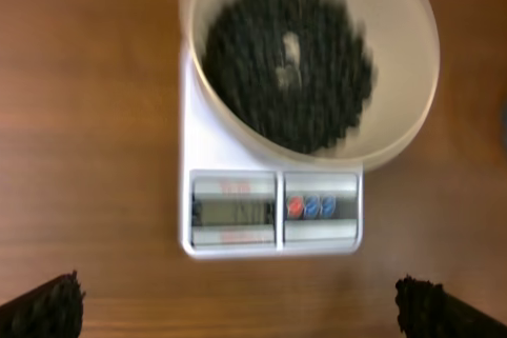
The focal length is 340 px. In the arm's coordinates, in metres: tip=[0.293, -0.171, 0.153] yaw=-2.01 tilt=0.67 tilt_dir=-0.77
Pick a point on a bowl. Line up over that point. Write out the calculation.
Bowl: pixel (388, 7)
Going straight down, the gripper lands at: (192, 258)
Gap right in the picture ≈ 0.126 m
Gap up in the picture ≈ 0.175 m
Picture right, in the arm's axes = (cos(yaw), sin(yaw)) = (cos(-2.01), sin(-2.01)) = (-0.425, -0.905)
Picture up, in the arm's axes = (-sin(yaw), cos(yaw)) = (0.905, -0.425)
Move = gap right × picture right + gap up × picture up = 0.126 × (-0.425, -0.905) + 0.175 × (0.905, -0.425) = (0.105, -0.188) m
Target = tip + move = (0.293, -0.171) + (0.105, -0.188) = (0.398, -0.359) m
Distance to move = √(0.105² + (-0.188)²) = 0.215 m
Lined up already (within 0.02 m)? 0.215 ≥ 0.02, so no
